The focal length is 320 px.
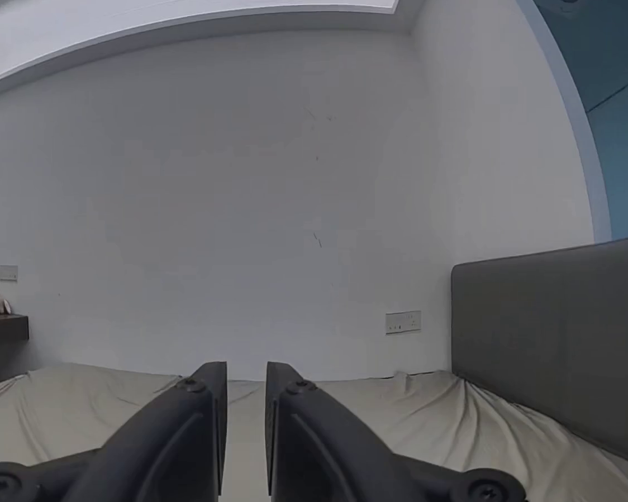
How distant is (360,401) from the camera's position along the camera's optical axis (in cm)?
113.5

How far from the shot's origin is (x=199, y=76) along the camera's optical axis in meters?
1.475

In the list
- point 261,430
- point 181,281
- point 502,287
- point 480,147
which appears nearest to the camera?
point 261,430

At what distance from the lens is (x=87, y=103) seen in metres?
1.402

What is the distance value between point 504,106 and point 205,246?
140.3 centimetres

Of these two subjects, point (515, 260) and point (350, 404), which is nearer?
point (515, 260)

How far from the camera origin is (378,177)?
1509 mm

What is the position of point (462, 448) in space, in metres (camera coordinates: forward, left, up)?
(0.706, -0.422, -0.526)

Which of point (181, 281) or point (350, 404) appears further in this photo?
point (181, 281)

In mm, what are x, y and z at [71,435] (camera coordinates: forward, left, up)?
(634, 667, -567)

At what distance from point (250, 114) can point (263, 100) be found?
107mm

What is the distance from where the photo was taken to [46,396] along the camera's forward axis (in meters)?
0.823

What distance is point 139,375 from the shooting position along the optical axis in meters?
1.283

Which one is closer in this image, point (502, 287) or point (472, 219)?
point (502, 287)

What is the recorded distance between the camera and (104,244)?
4.454 feet

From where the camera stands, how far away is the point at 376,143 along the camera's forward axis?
4.995 feet

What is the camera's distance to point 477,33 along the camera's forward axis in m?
1.023

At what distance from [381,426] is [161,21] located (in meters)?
2.183

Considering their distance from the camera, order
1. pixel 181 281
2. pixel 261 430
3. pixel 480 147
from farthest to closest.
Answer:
pixel 181 281 → pixel 480 147 → pixel 261 430

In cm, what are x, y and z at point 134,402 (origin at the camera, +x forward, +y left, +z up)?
(97.0, 63.7, -58.7)

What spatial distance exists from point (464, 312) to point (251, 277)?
97.3 cm

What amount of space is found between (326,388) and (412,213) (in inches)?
35.09

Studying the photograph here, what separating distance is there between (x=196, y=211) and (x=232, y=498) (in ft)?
3.963
